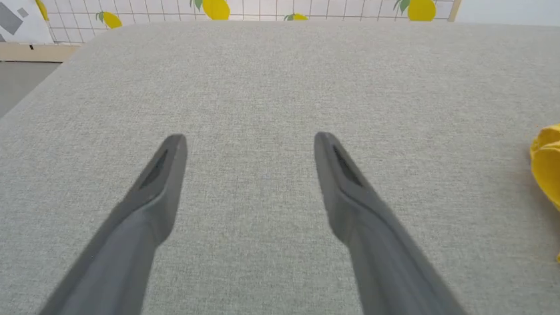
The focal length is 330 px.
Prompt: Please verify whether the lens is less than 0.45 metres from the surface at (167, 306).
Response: Yes.

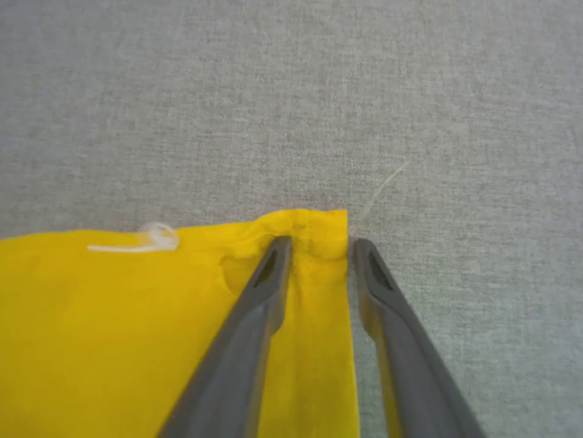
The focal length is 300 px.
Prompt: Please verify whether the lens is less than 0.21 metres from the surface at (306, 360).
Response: Yes.

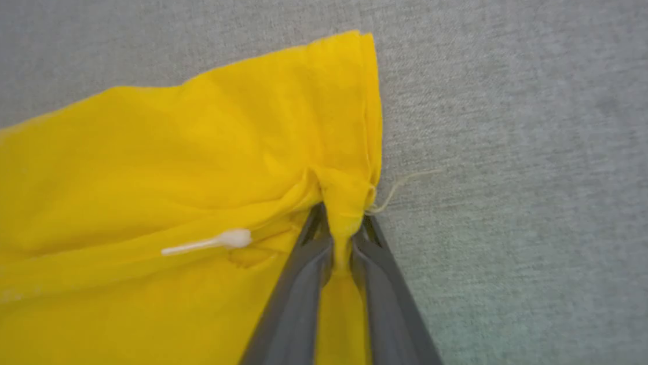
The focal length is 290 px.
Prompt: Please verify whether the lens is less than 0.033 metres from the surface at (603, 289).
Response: No.

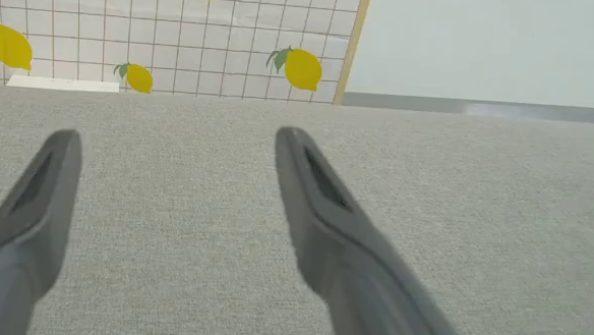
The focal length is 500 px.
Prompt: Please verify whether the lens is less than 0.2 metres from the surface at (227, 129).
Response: No.

